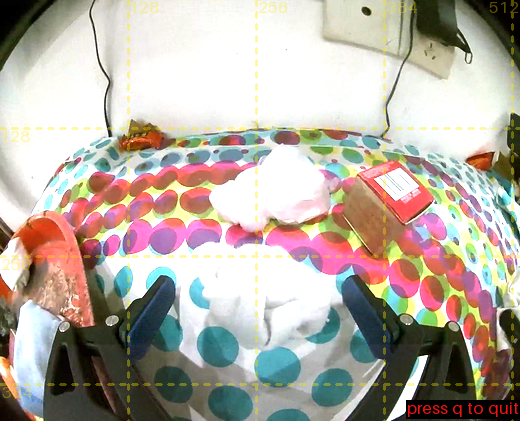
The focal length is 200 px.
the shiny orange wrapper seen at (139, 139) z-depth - 21.1 cm
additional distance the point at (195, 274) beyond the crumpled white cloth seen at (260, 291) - 4.1 cm
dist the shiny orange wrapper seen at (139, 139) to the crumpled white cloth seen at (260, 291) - 24.4 cm
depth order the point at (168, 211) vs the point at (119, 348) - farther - The point at (168, 211)
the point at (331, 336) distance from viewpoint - 9.5 cm
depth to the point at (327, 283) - 11.5 cm
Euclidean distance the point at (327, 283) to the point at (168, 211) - 13.2 cm
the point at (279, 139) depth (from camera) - 20.6 cm
